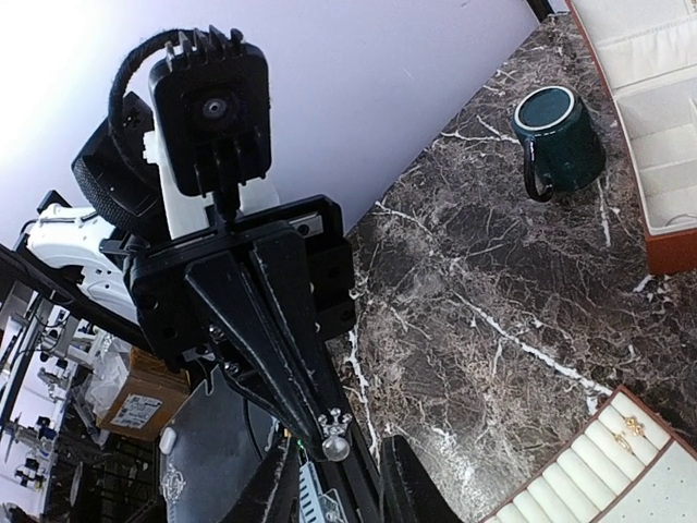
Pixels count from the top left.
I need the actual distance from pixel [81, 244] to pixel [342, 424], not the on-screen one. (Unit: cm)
About 30.9 centimetres apart.
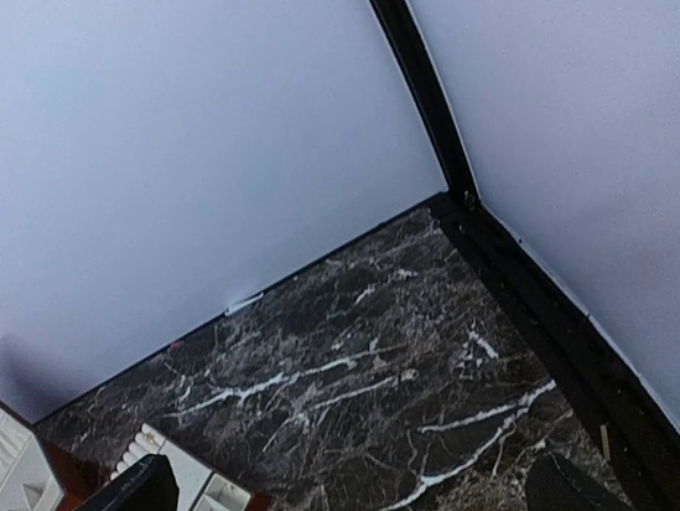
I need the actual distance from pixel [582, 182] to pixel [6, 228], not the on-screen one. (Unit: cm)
About 64.8 centimetres apart.
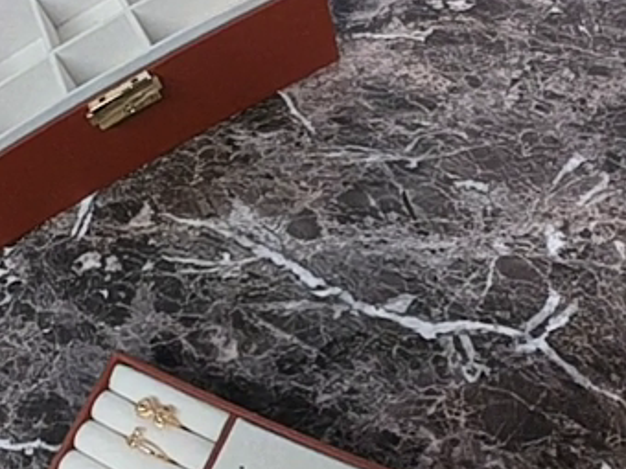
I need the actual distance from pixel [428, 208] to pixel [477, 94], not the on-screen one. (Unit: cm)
About 7.4 centimetres apart.
